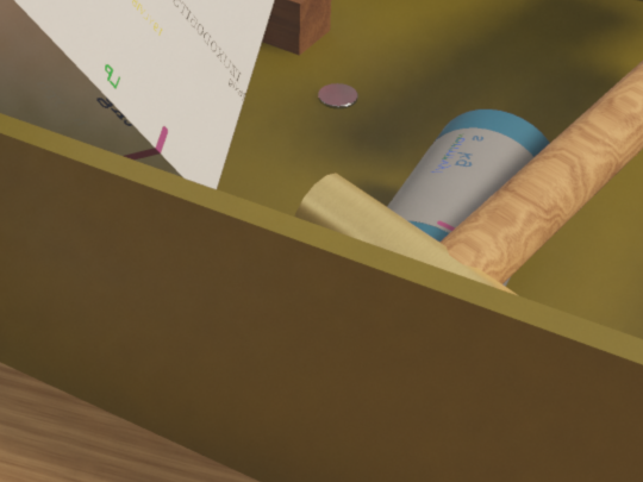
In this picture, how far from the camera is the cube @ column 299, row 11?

551 millimetres

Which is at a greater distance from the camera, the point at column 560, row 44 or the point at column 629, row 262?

The point at column 560, row 44

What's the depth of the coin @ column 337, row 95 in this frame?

538 millimetres

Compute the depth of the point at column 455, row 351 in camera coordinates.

282 millimetres

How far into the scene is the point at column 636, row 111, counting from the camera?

400 millimetres

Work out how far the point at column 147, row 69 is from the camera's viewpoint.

370 millimetres

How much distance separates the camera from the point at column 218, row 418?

356 millimetres

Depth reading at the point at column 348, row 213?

357 millimetres

